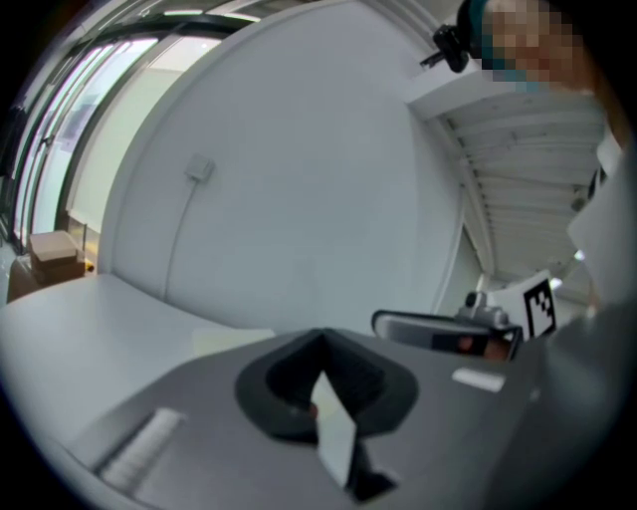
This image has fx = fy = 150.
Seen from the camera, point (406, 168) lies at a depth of 0.81 meters.
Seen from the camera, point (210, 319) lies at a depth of 0.50 meters.
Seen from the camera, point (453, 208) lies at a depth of 1.20 meters.
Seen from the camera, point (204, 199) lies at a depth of 0.45 meters.
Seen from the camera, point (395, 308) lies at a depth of 0.95 meters.
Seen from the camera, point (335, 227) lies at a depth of 0.67 meters.
